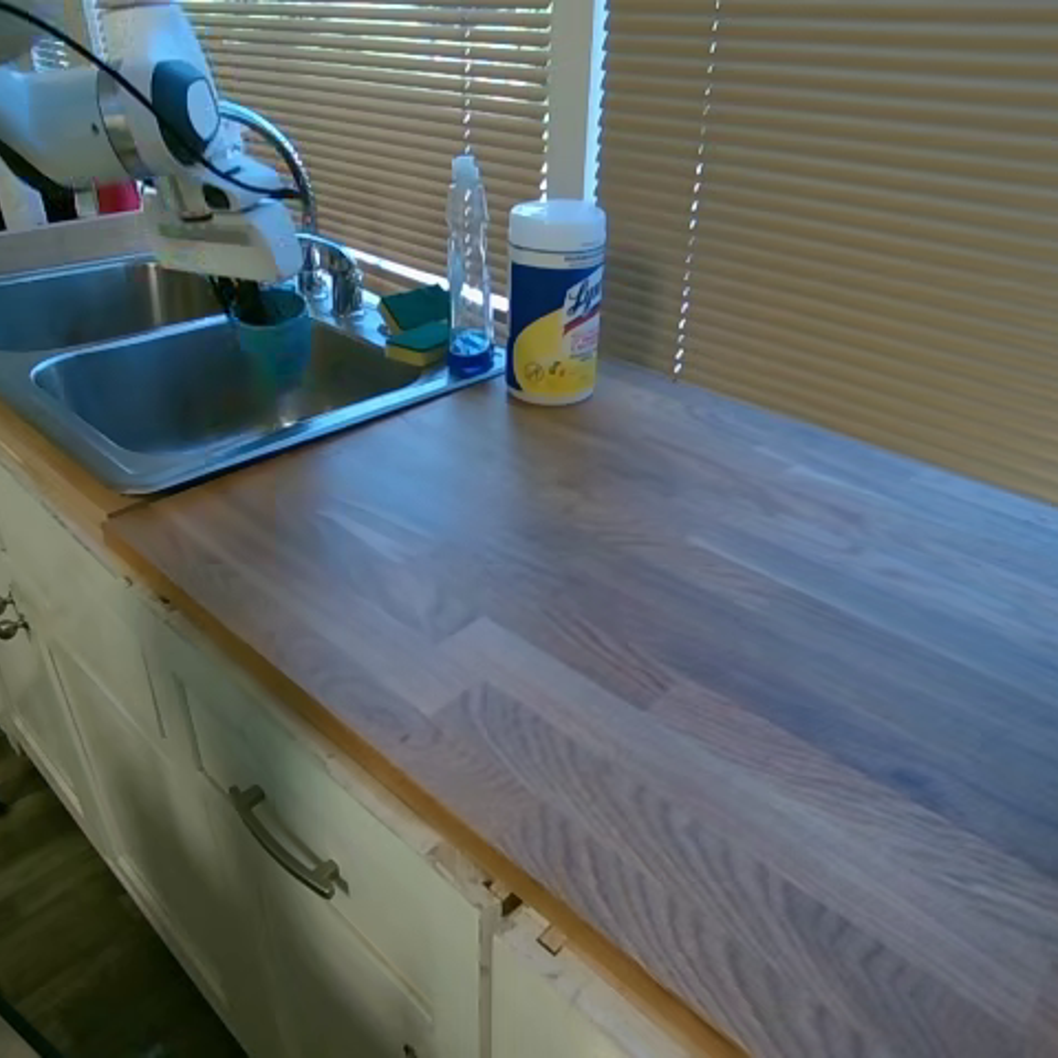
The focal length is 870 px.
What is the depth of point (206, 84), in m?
0.768
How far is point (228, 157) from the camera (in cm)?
85.0
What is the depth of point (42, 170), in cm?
74.8
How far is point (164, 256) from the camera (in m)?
0.964
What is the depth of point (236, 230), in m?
0.874
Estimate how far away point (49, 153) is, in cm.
73.5
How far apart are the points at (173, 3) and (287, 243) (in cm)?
22.2
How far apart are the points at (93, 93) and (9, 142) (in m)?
0.079
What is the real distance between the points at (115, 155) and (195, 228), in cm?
16.9
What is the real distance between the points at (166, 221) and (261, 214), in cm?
15.2
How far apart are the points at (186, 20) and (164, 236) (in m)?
0.225
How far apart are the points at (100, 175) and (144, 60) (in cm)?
10.3
